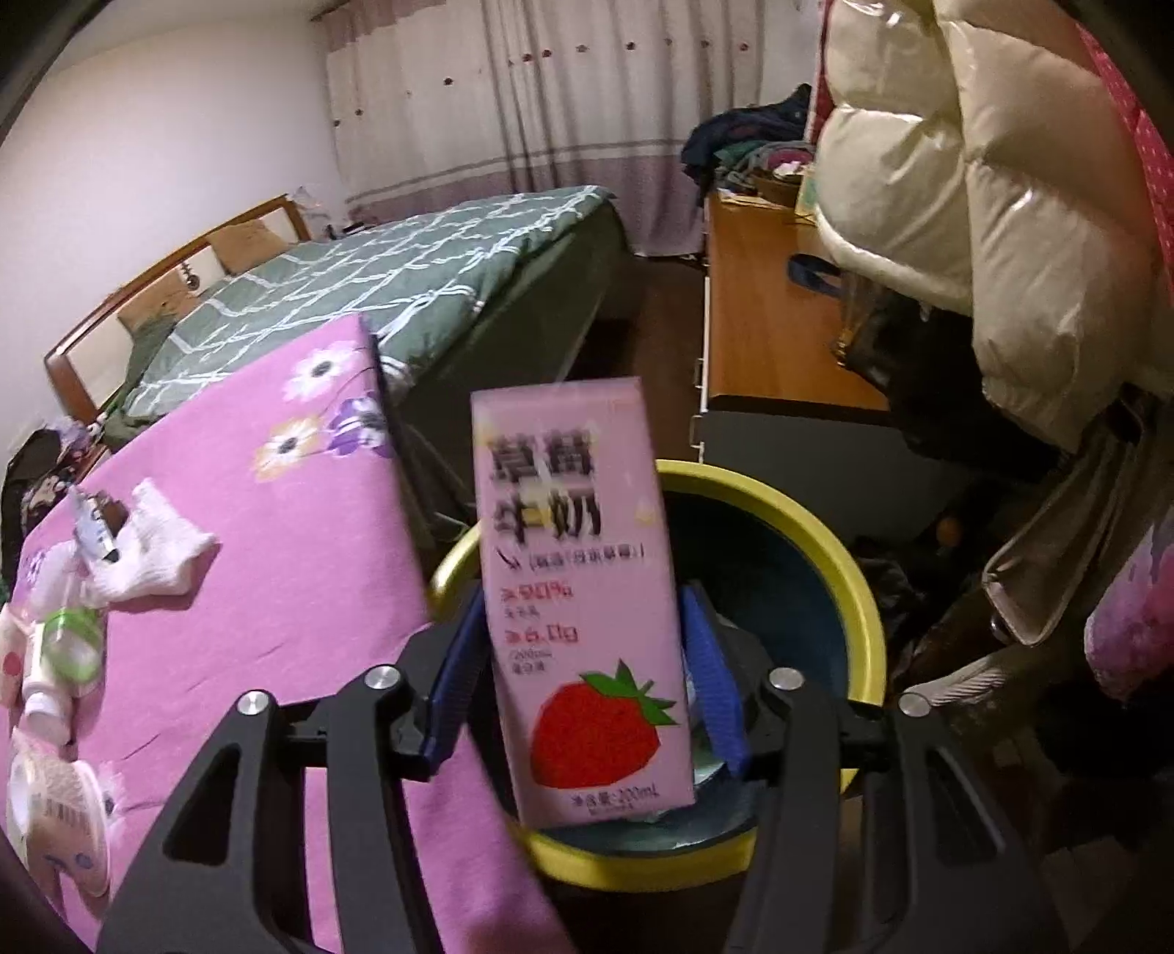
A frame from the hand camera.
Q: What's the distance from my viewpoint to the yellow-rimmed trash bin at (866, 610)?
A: About 7.4 inches.
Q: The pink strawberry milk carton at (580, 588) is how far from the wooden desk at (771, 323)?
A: About 27.6 inches.
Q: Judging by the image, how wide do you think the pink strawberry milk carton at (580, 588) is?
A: About 1.9 inches.
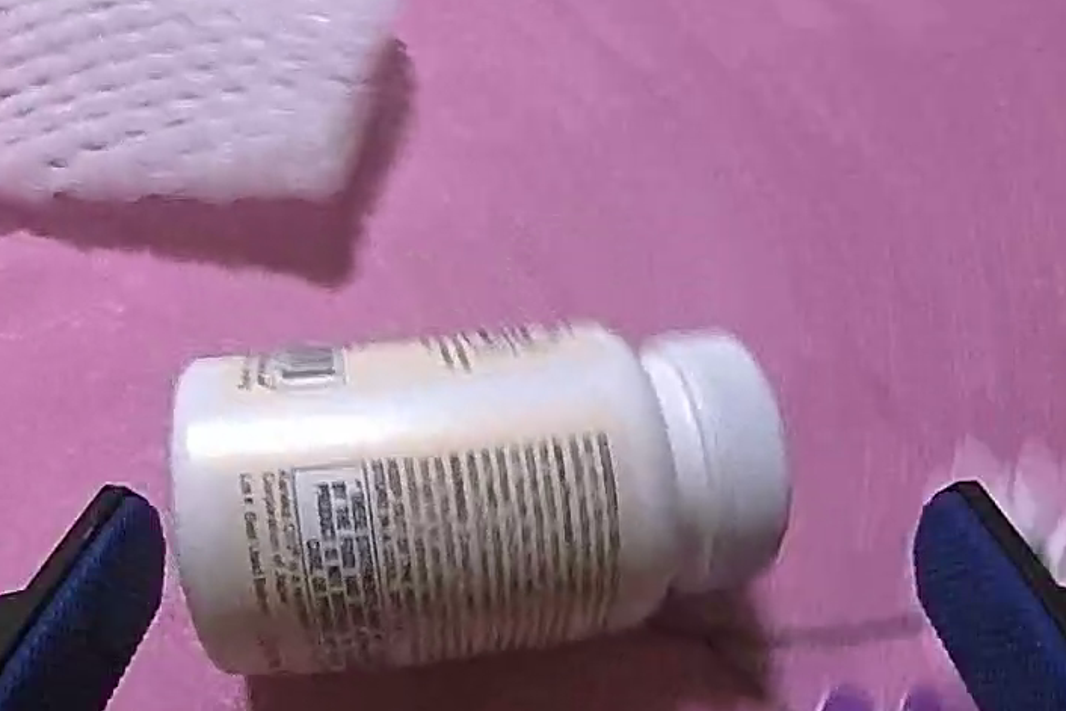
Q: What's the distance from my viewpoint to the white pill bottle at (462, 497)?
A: About 4.6 inches.
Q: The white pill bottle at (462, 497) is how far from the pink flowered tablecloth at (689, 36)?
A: About 5.9 inches.
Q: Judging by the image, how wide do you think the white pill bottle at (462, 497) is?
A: About 1.8 inches.
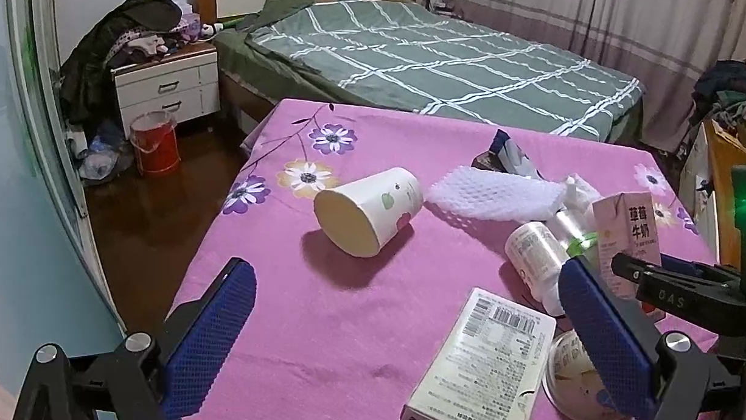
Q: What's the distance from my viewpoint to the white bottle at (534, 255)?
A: About 12.3 inches.
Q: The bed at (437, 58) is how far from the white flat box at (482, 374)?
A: About 65.0 inches.
